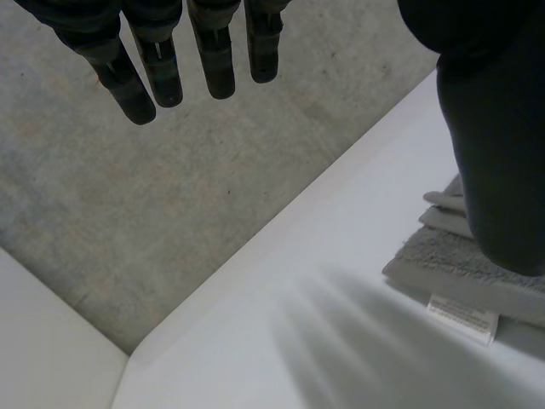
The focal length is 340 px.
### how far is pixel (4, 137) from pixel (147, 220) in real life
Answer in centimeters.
Straight line: 26.9 centimeters.

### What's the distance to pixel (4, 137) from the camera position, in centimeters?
Close to 56.1 centimeters.

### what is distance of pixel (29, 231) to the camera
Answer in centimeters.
Maybe 58.3 centimeters.

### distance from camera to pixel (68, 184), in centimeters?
It's 58.9 centimeters away.

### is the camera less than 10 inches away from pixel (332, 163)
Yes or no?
no

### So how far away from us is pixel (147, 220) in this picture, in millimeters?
625 millimeters.

